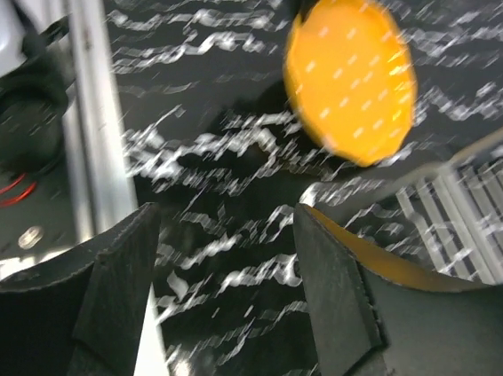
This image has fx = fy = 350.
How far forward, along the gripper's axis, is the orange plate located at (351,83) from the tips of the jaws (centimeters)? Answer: 24.9 centimeters.
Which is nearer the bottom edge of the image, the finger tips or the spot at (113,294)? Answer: The spot at (113,294).
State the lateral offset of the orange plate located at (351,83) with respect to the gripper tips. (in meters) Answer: 0.144 meters right.
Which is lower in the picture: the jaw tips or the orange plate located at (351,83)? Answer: The jaw tips.
